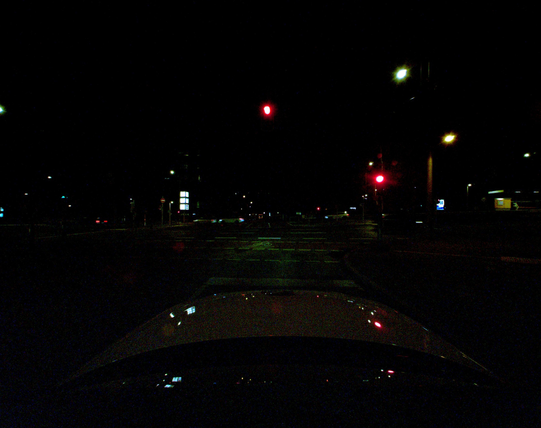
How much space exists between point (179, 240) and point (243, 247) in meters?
5.40

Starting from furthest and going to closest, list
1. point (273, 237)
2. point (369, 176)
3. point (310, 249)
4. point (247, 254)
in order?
1. point (369, 176)
2. point (273, 237)
3. point (310, 249)
4. point (247, 254)

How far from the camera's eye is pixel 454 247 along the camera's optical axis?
8259 mm

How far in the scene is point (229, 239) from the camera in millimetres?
12715

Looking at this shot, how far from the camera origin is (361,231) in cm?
1693

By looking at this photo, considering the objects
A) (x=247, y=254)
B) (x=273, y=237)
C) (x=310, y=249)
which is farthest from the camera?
(x=273, y=237)

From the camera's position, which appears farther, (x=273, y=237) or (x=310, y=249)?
(x=273, y=237)

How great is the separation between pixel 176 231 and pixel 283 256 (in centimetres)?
1673

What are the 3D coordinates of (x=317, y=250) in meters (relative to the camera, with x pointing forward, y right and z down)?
(8.81, 1.87, 1.61)

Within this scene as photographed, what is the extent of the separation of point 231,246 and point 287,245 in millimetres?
2786

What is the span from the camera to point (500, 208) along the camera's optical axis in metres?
31.8

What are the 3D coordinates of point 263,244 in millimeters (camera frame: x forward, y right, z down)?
(10453, -531, 1618)

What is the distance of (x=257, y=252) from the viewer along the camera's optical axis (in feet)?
27.4

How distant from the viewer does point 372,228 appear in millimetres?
18986

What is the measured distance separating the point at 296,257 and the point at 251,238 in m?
6.35

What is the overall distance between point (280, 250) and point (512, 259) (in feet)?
23.8

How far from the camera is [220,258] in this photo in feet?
22.9

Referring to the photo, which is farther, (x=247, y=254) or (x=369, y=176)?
(x=369, y=176)

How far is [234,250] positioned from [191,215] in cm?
5054

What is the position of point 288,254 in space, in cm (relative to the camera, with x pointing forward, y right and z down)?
(792, 55, 161)

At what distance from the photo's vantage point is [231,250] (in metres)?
8.94

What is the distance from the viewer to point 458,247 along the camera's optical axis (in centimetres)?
810
